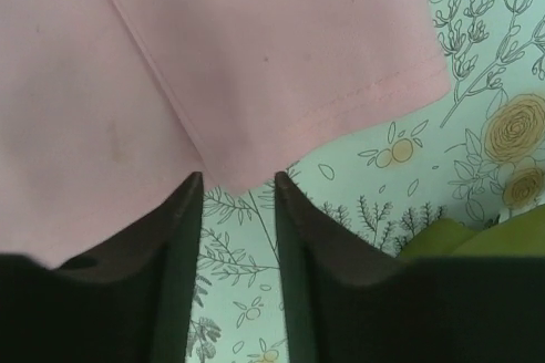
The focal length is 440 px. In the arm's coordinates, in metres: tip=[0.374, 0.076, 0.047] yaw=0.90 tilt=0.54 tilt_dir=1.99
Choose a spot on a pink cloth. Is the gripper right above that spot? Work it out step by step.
Pink cloth: at (119, 22)
Spot straight below the gripper: (215, 135)
Error right in the image ~ -0.034 m
Error up in the image ~ 0.049 m
Image right, in the arm's axes = (cos(yaw), sin(yaw)) = (cos(0.90), sin(0.90)) = (0.622, 0.783)
Image up, in the arm's axes = (-sin(yaw), cos(yaw)) = (-0.783, 0.622)
Move = error right * image right + error up * image up = -0.034 * (0.622, 0.783) + 0.049 * (-0.783, 0.622) = (-0.060, 0.004) m
New position = tip + move = (0.374, 0.076) + (-0.060, 0.004) = (0.314, 0.080) m
Distance to move = sqrt((-0.060)**2 + 0.004**2) = 0.060 m
Lined up (within 0.02 m)? 0.060 >= 0.02, so no
